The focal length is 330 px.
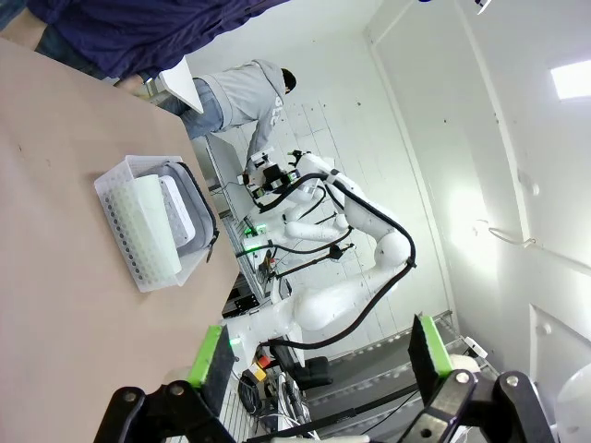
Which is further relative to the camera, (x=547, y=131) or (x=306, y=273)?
(x=306, y=273)

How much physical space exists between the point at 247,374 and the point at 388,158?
2861mm

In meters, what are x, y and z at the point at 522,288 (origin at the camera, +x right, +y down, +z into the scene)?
(1.770, 0.488, 2.180)

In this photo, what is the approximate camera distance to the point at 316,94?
10.818ft

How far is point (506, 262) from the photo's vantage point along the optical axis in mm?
2309

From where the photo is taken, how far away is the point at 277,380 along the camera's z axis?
1.245m

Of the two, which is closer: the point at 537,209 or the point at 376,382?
the point at 537,209

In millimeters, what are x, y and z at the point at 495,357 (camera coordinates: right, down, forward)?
(2094, 1383, 2901)

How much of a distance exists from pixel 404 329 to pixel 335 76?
295.5 cm

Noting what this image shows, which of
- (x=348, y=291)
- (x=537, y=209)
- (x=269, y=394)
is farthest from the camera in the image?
(x=537, y=209)

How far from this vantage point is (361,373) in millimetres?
3260

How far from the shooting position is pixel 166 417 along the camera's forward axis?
102 mm

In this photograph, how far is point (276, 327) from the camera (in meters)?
1.014

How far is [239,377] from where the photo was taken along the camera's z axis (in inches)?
42.07

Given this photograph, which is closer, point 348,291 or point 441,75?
point 348,291

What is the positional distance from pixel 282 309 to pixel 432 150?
8.195ft

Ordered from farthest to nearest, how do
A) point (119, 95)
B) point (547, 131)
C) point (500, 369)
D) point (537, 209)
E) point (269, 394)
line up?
point (500, 369), point (537, 209), point (547, 131), point (269, 394), point (119, 95)

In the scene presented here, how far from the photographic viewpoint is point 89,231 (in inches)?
16.01

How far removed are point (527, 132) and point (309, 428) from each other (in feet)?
6.370

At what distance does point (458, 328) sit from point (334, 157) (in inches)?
100.41

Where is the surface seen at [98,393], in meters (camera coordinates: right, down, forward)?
(-0.224, 0.190, 0.300)

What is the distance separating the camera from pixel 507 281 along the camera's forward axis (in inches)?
93.33

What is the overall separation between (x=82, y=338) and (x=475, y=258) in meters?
3.162
